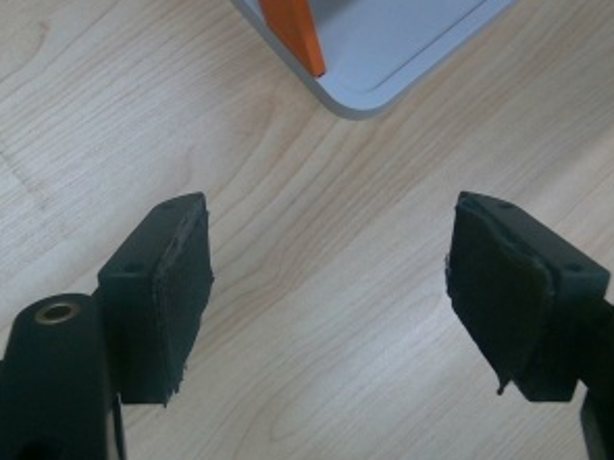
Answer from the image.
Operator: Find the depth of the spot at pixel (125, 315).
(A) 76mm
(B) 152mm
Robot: A
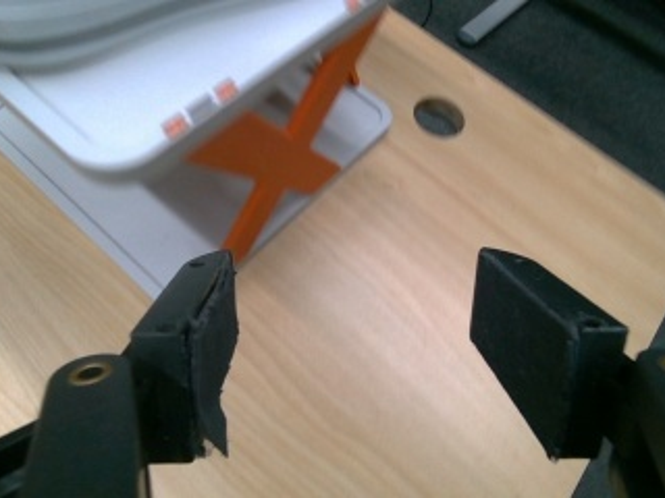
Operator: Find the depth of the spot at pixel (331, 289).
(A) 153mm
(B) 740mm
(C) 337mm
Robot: C
